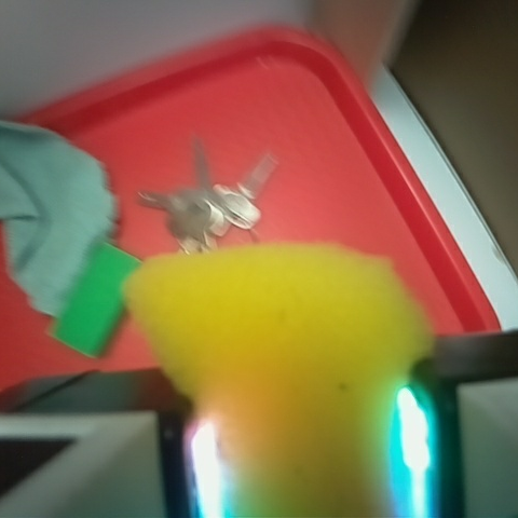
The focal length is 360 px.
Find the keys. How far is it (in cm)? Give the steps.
Position in the image: (204, 208)
Edge pixels: (195, 168), (253, 231)
Size in pixels = √((253 - 195)² + (231 - 168)²) = 86 px
Real size ≈ 5.9 cm
Depth = focal length · real size / size in pixels = 360 · 5.9 / 86 = 24.7 cm
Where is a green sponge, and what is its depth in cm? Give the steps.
Position in the image: (91, 313)
Edge pixels: (73, 348), (124, 252)
Size in pixels = √((124 - 73)² + (348 - 252)²) = 109 px
Real size ≈ 6.2 cm
Depth = focal length · real size / size in pixels = 360 · 6.2 / 109 = 20.5 cm
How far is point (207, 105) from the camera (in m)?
0.251
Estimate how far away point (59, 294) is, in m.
0.205
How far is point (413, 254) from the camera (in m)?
0.246
